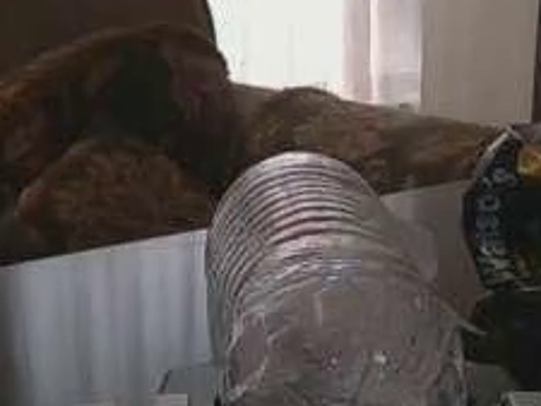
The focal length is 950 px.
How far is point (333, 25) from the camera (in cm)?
308.7
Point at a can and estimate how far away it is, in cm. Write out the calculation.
Location: (532, 207)
Edge pixels: (538, 123), (538, 294)
Apparent size = 294 − 123 = 171 px
Physical size ≈ 9.8 cm
Distance from the camera = focal length × physical size / apparent size = 950 × 9.8 / 171 = 54.4 cm
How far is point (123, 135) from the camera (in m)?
1.635
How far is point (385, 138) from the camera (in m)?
1.546
